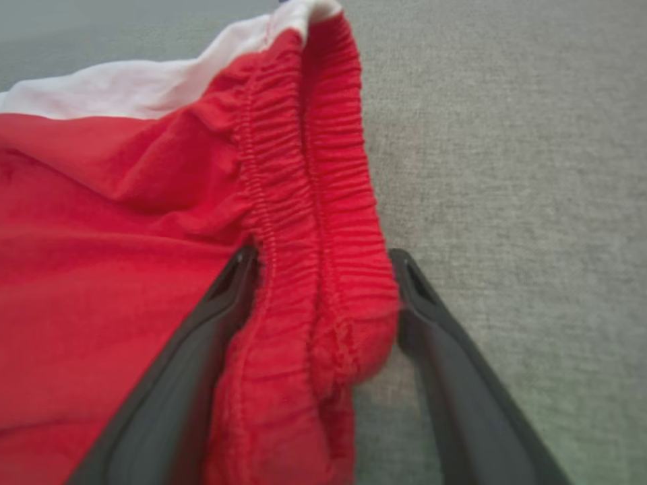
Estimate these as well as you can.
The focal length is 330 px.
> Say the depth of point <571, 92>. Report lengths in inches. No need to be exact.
5
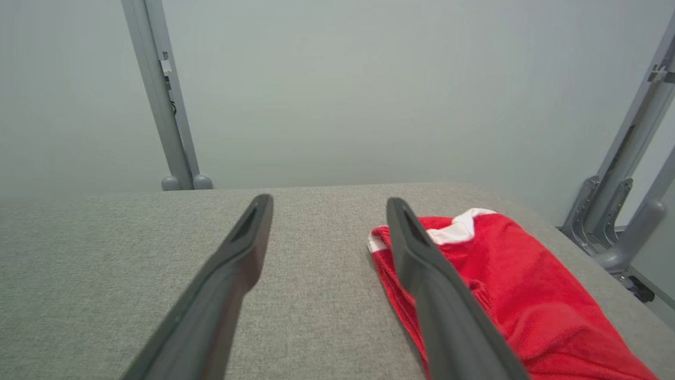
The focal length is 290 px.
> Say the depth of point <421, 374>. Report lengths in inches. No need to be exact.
7
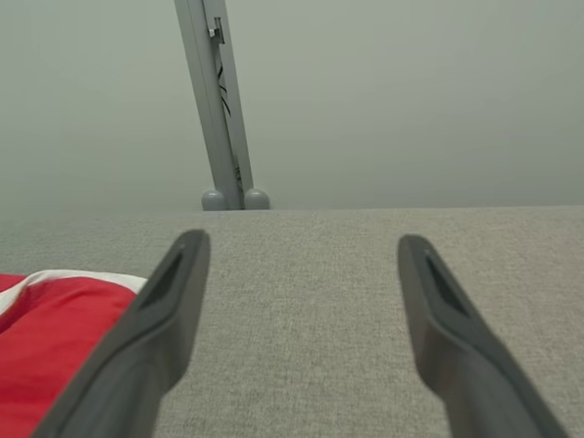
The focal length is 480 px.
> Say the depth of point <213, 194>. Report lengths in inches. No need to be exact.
30
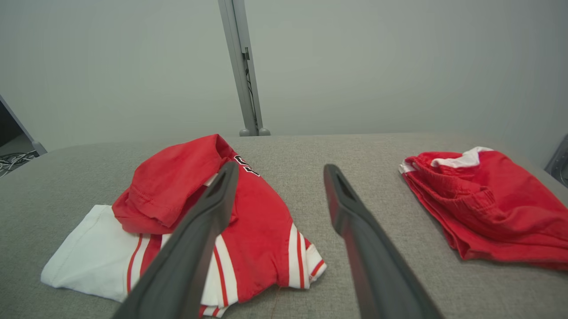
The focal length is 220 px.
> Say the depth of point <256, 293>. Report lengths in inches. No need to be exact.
7
